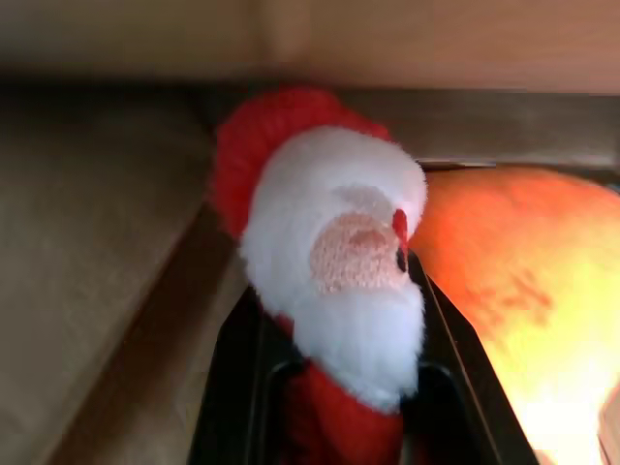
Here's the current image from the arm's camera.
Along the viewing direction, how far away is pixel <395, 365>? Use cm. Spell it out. six centimetres
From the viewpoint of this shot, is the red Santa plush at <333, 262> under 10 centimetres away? yes
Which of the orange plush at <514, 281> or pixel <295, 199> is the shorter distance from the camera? pixel <295, 199>
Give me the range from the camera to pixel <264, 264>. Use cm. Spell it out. six centimetres
